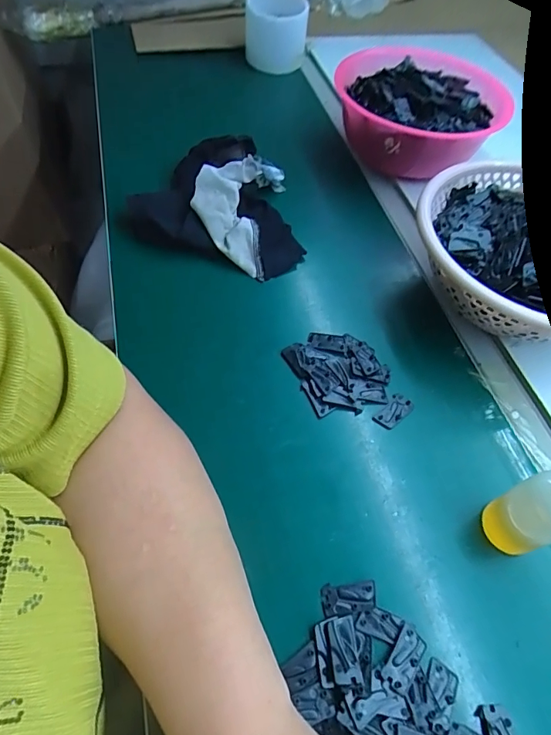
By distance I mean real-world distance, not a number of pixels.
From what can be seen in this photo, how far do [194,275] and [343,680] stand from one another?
13.37 inches

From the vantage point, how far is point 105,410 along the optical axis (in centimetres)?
24.8

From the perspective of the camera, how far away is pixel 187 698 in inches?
7.97

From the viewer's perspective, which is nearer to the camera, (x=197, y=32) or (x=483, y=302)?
(x=483, y=302)

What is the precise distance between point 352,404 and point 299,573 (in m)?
0.132

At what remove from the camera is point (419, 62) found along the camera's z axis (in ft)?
1.699

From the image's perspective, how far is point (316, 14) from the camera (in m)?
0.735

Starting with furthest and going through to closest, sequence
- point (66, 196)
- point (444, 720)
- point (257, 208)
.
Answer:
point (66, 196) → point (257, 208) → point (444, 720)

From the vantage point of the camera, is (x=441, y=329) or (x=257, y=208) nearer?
(x=441, y=329)

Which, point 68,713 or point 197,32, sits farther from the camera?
point 197,32

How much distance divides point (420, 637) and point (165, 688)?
0.157 m

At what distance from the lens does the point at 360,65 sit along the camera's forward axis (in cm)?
49.8

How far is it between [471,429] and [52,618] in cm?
31.0

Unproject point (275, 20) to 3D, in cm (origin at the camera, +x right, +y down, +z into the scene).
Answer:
(0.1, -45.0, 57.7)

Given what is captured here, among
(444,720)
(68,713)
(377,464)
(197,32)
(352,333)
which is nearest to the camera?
(68,713)

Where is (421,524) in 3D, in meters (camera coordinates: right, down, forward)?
(0.104, 0.111, 0.315)

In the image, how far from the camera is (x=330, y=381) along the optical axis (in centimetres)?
36.4

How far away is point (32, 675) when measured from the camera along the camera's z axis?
166 millimetres

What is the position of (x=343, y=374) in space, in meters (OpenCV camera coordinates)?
(0.056, 0.005, 0.371)

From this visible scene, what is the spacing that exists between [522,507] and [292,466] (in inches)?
5.99

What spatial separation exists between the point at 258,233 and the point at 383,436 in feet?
0.738

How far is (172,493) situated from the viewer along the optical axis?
0.249 metres

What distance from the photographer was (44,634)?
17.4 cm
